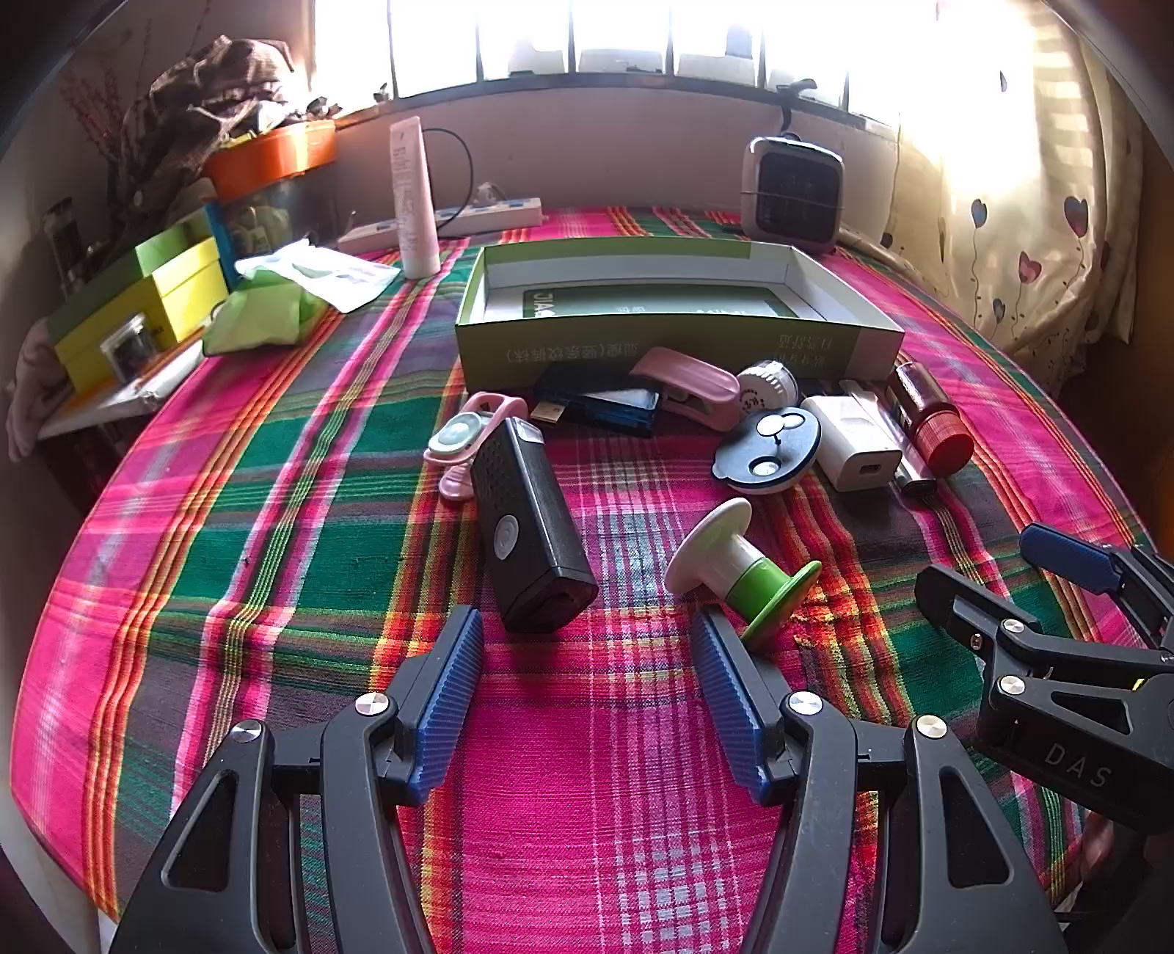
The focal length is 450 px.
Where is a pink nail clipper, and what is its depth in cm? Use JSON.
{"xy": [454, 445], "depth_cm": 14.7}
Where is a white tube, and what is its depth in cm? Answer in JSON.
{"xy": [409, 166], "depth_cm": 26.7}
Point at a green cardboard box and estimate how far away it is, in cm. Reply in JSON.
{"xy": [727, 303], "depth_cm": 28.0}
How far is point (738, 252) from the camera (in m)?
0.29
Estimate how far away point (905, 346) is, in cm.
25.9
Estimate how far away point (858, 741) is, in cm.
6.5
